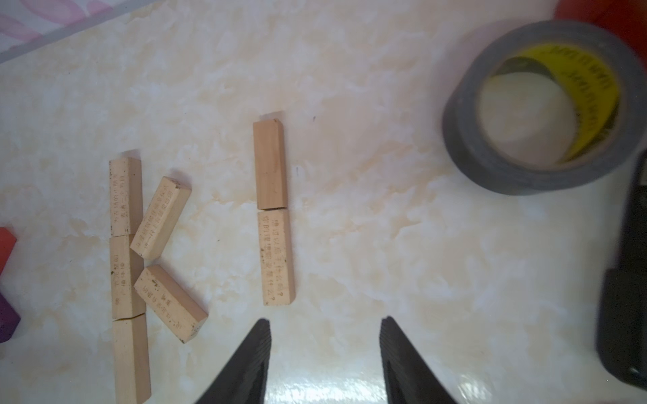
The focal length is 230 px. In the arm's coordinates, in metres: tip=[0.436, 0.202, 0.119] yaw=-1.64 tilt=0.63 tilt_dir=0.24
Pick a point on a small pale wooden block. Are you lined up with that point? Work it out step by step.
Small pale wooden block: at (172, 303)
Spot straight below the gripper: (348, 282)
Offset right in the picture ≈ -0.163 m
Offset up in the picture ≈ -0.023 m
Picture right, in the arm's axes = (cos(yaw), sin(yaw)) = (cos(-1.64), sin(-1.64)) = (-0.069, -0.998)
Picture up, in the arm's axes = (-sin(yaw), cos(yaw)) = (0.998, -0.069)
Move = offset right × picture right + offset up × picture up = -0.163 × (-0.069, -0.998) + (-0.023) × (0.998, -0.069) = (-0.012, 0.164) m
Goal = tip + move = (0.436, 0.202) + (-0.012, 0.164) = (0.424, 0.366) m
Distance to move = √((-0.012)² + 0.164²) = 0.164 m
Lined up (within 0.02 m)? 0.164 ≥ 0.02, so no
